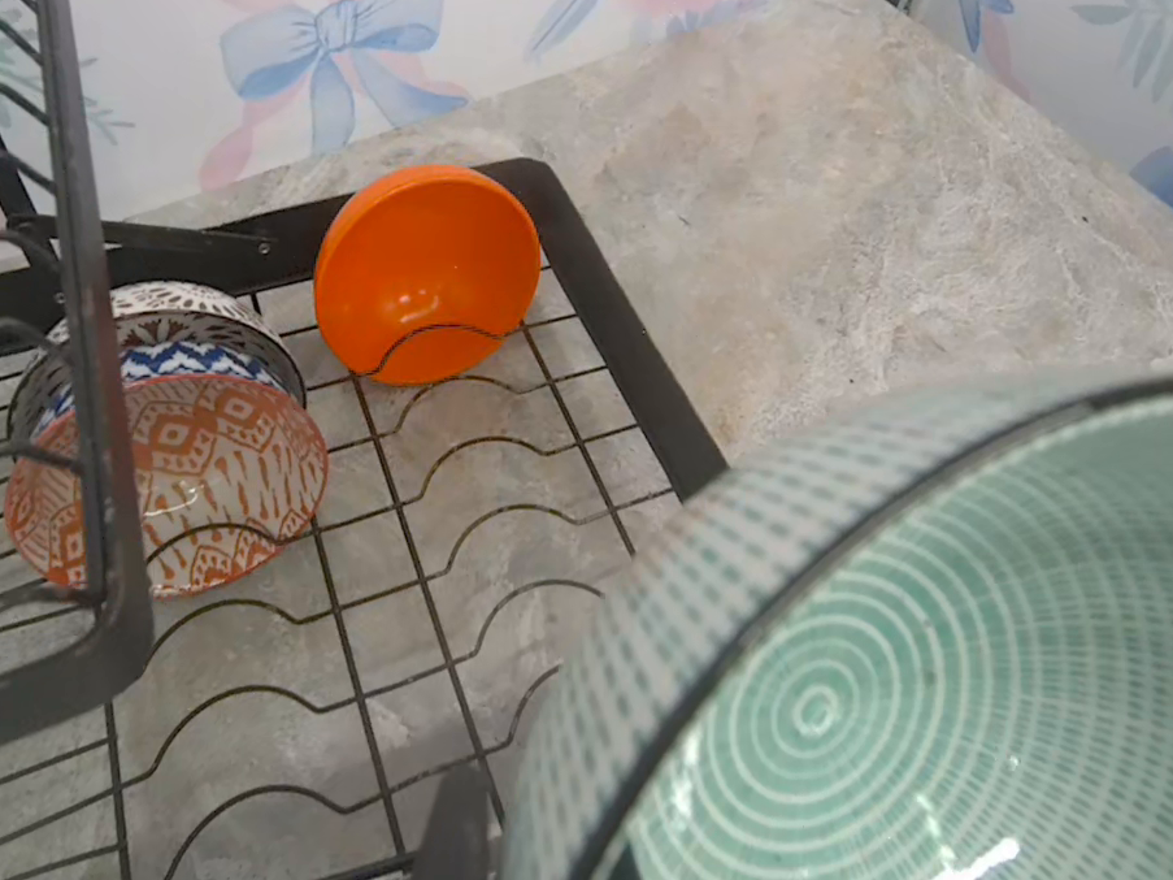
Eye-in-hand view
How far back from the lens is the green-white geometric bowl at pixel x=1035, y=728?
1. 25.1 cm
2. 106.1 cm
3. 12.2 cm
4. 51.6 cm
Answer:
3
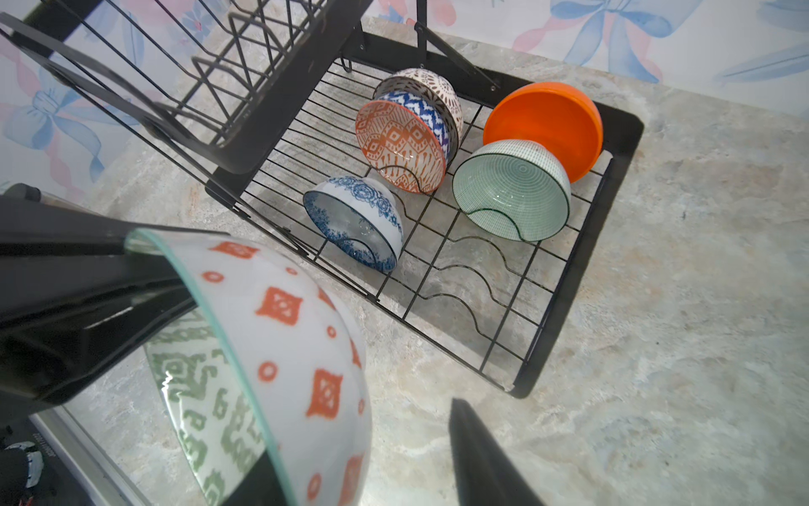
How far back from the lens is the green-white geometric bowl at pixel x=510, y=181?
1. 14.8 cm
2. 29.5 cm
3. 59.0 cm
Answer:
2
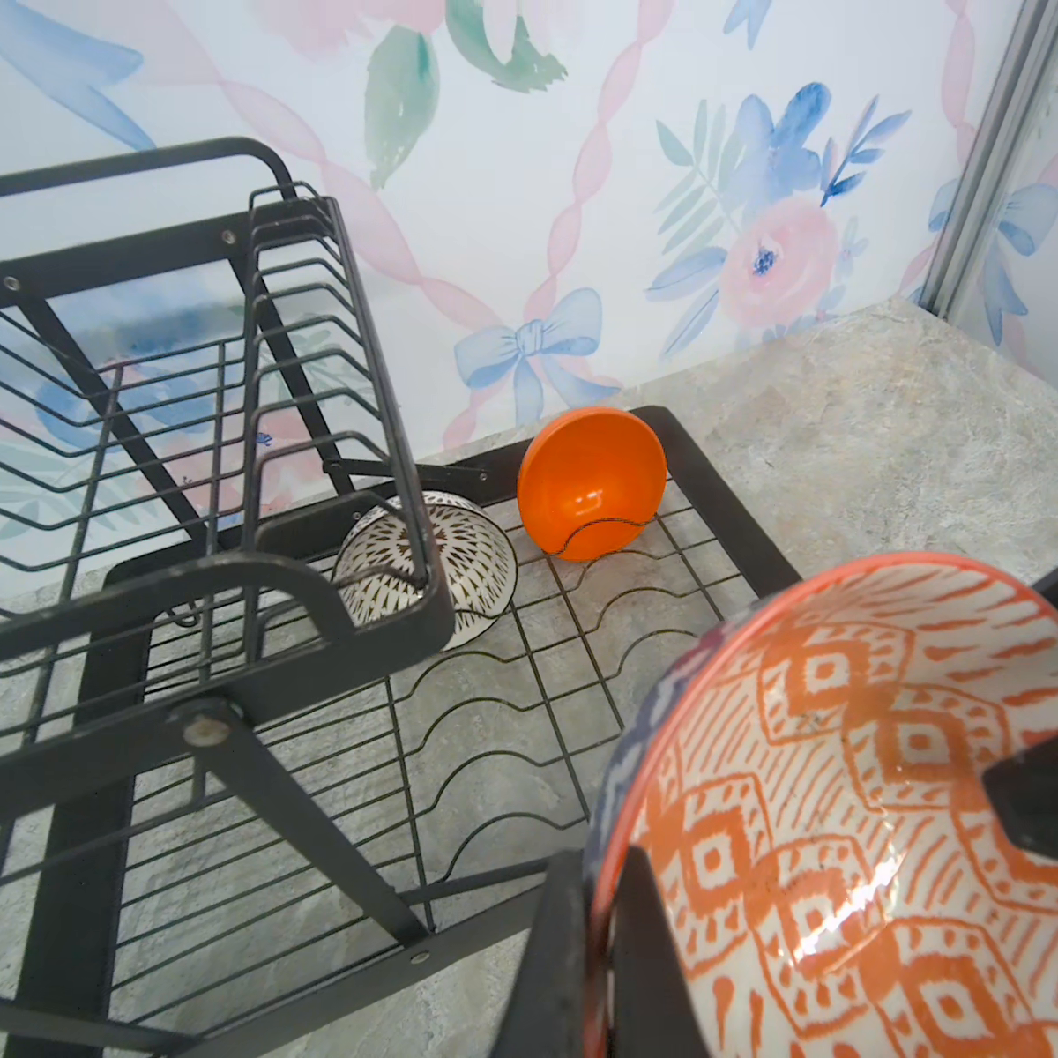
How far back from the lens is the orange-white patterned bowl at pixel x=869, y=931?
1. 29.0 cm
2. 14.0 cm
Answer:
2
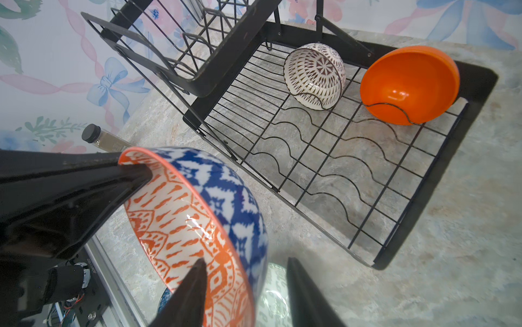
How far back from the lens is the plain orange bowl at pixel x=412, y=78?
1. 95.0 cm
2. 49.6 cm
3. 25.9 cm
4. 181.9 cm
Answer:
3
